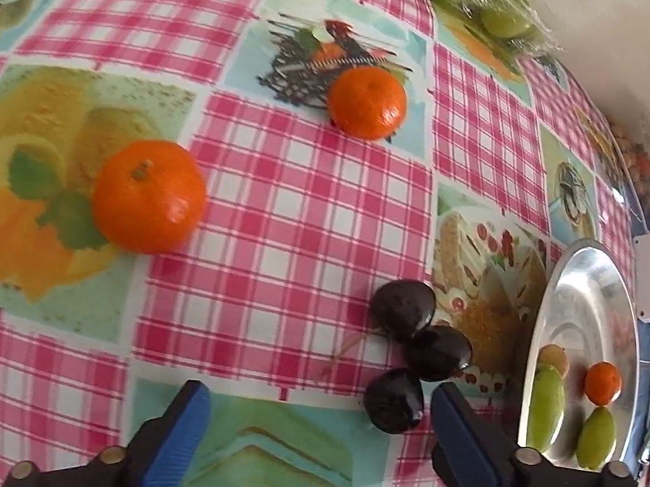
- From the camera's view, which of the two is not the leftmost: the tangerine located at (150, 187) or the dark cherry located at (392, 399)?
- the dark cherry
- Sweeping upward from the bottom border of the picture, would the dark cherry located at (392, 399) be reached after the tangerine located at (150, 187)?
- no
- If someone accidentally deleted half the image and the tangerine located at (150, 187) survived, which half went, left or right?
- right
- Was the camera aimed too far right to have the steel plate located at (587, 315) centred?
- no
- Tapping the steel plate located at (587, 315) on its right edge sends it which way, away from the centre or toward the centre of the image?
- toward the centre
